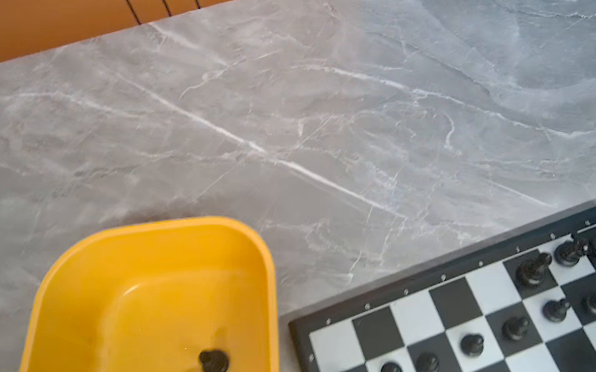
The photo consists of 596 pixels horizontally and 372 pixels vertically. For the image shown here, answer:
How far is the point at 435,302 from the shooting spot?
0.30m

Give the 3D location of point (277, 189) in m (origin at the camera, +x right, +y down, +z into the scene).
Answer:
(-0.017, 0.006, 0.395)

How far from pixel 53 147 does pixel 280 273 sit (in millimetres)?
270

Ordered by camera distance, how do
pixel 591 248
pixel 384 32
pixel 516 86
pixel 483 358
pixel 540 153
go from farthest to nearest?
pixel 384 32, pixel 516 86, pixel 540 153, pixel 591 248, pixel 483 358

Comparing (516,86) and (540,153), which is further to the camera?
(516,86)

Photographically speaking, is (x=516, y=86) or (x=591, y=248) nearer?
(x=591, y=248)

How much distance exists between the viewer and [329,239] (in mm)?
361

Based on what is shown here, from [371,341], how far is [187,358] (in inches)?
5.61

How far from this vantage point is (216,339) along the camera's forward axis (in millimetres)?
327

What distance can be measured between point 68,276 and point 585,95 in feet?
1.56

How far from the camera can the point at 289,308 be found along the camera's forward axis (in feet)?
1.10

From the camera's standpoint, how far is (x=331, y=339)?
0.30 meters

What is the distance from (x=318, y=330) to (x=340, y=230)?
9.0 cm

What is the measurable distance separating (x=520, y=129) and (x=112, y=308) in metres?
0.39

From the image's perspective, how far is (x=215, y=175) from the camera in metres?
0.41

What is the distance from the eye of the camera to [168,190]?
0.41 m

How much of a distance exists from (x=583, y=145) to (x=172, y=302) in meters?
0.39

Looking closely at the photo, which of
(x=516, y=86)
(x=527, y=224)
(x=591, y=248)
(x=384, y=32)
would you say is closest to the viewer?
(x=591, y=248)

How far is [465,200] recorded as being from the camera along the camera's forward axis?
0.36m

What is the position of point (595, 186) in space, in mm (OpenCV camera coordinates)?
(264, 0, 348)

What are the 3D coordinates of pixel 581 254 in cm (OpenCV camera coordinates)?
(20.7, 4.6, 28.0)

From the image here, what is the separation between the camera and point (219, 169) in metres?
0.42

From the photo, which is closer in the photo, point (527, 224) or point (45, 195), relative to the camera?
point (527, 224)
